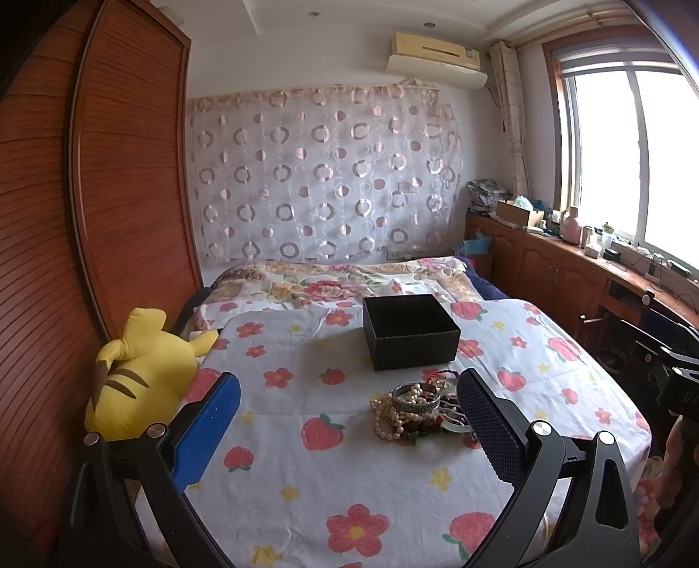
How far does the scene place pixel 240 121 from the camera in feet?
5.443

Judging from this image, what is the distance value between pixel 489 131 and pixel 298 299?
7.495 ft

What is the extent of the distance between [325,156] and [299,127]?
0.325 m

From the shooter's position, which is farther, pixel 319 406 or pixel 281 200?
pixel 281 200

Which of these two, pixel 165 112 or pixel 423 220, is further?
pixel 423 220

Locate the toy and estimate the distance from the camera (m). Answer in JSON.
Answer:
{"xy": [139, 375], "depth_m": 0.457}

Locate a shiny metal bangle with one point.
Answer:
(415, 396)

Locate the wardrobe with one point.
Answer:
[127,196]

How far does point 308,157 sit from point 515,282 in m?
1.800

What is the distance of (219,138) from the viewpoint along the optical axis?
1.687m

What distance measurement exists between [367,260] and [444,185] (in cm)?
95.4

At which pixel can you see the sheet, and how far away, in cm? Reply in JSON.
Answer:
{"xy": [305, 480], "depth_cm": 21.7}

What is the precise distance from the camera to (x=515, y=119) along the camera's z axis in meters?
1.522

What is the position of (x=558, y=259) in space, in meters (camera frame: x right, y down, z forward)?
(1.228, -0.220, 1.206)

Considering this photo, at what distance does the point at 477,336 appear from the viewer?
1.431 feet

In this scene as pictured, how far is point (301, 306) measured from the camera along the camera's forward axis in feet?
3.593

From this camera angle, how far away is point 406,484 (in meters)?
0.211

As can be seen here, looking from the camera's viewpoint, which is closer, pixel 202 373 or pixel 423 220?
pixel 202 373

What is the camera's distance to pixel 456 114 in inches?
71.15

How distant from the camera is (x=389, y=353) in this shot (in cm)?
35.6

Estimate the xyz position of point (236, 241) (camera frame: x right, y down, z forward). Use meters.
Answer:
(-0.940, -0.465, 2.080)
